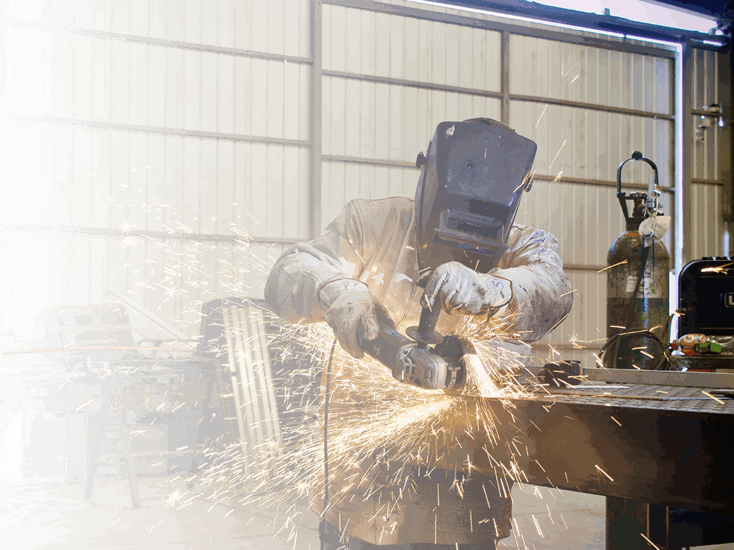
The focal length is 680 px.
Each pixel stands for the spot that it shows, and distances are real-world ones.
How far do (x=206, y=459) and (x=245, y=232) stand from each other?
293 centimetres

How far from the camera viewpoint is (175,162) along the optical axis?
24.3 ft

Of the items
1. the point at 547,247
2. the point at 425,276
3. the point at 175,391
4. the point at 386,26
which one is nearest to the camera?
the point at 425,276

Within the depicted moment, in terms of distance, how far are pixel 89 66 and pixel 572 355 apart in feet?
22.5

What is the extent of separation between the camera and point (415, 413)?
5.01 feet

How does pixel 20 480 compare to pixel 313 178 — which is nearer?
pixel 20 480

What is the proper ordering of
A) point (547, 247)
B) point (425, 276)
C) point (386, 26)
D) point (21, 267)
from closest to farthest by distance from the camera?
point (425, 276) → point (547, 247) → point (21, 267) → point (386, 26)

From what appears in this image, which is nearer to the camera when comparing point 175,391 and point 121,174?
point 175,391

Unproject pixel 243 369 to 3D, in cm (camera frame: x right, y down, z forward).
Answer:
(-96, 74, 529)

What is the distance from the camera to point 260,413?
16.9 ft

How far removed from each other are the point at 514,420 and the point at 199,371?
4.51 m

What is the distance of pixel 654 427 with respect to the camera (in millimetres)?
1004

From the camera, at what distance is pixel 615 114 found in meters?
9.42

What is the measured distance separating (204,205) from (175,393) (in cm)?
283

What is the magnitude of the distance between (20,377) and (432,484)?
3585mm

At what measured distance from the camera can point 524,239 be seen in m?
1.70

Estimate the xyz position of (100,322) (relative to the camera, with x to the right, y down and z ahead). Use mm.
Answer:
(-2337, 413, 5940)

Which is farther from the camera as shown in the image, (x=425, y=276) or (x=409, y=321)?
(x=409, y=321)

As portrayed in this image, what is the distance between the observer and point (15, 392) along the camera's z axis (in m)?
4.67

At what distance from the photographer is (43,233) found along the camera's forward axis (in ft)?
22.6

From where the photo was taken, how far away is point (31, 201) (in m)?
6.89

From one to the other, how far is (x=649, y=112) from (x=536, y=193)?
2.31 m

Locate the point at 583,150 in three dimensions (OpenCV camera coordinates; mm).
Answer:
(2959, -1707, 9214)
